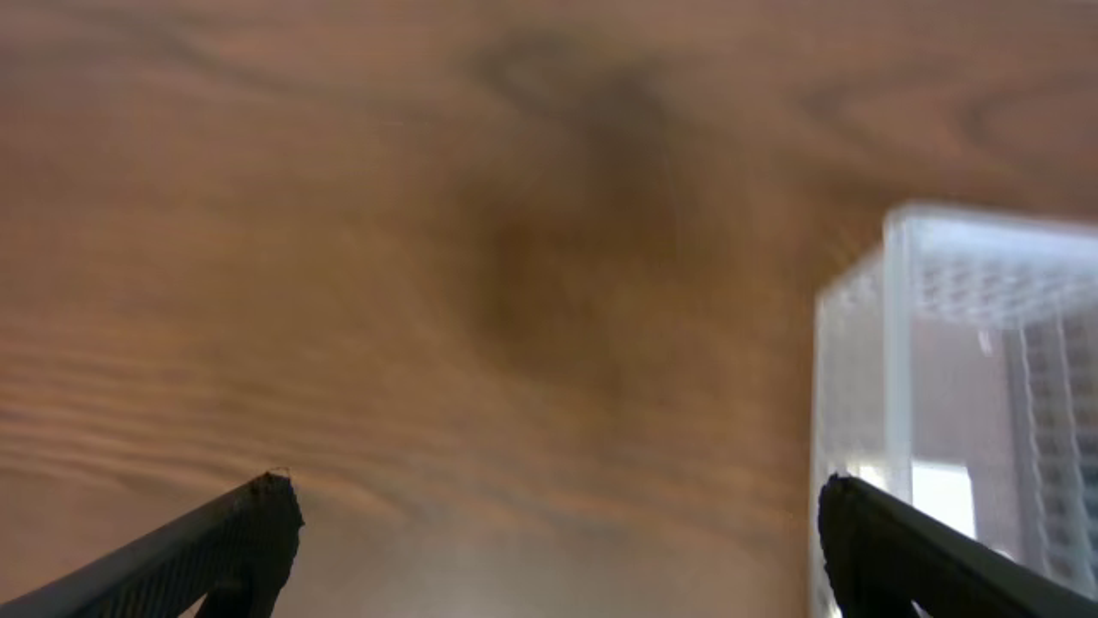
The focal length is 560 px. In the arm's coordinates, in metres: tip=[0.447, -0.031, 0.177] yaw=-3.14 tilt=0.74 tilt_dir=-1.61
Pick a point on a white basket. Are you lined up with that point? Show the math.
White basket: at (954, 414)
Going straight down, the gripper lands at: (536, 484)
Error right in the picture ≈ 0.212 m
Error up in the picture ≈ 0.035 m
Picture right, in the arm's axes = (cos(yaw), sin(yaw)) = (cos(-3.14), sin(-3.14)) = (-1.000, -0.002)
Picture up, in the arm's axes = (-sin(yaw), cos(yaw)) = (0.002, -1.000)
Move = error right × picture right + error up × picture up = 0.212 × (-1.000, -0.002) + 0.035 × (0.002, -1.000) = (-0.212, -0.035) m
Goal = tip + move = (0.447, -0.031) + (-0.212, -0.035) = (0.235, -0.066) m
Distance to move = √((-0.212)² + (-0.035)²) = 0.215 m
Lined up (within 0.02 m)? 0.215 ≥ 0.02, so no
